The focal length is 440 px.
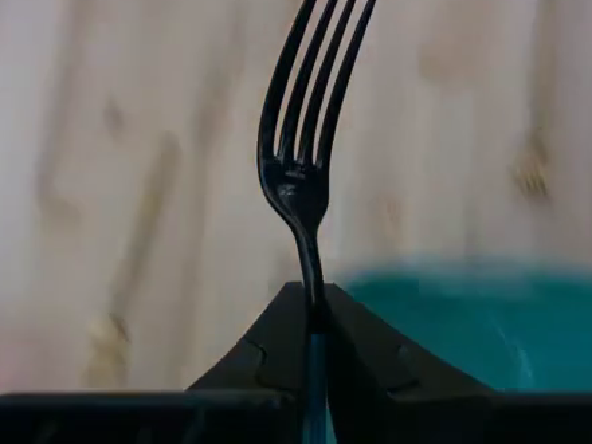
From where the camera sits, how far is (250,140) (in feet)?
1.03

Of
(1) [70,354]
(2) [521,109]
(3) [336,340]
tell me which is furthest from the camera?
(2) [521,109]

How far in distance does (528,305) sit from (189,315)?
9.11 inches

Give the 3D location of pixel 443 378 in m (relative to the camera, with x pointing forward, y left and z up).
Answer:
(0.062, -0.021, -0.022)

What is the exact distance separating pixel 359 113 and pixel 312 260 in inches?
9.43

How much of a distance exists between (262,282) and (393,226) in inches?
3.93

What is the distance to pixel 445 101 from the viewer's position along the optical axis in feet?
1.07

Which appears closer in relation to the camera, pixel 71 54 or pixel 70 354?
pixel 70 354

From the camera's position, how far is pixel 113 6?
12.75 inches

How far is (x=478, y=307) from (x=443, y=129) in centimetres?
12.9

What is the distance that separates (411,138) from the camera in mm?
320

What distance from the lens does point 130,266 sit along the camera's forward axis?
0.29 meters

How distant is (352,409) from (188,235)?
0.24m

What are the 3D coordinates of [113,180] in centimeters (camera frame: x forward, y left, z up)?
(30.2, 13.0, 3.0)

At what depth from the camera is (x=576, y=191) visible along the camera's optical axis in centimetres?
32.1

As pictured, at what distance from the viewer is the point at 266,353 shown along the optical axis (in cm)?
6.8

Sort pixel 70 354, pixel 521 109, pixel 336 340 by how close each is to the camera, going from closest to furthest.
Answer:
pixel 336 340 → pixel 70 354 → pixel 521 109

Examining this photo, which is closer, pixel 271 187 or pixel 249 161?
pixel 271 187

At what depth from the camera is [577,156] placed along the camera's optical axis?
326 millimetres

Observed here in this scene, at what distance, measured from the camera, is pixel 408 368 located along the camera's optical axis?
0.07 metres

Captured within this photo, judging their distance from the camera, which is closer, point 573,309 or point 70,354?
point 70,354

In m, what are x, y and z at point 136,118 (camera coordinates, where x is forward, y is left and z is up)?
(0.310, 0.117, 0.075)

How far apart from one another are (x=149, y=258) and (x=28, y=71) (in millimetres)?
169
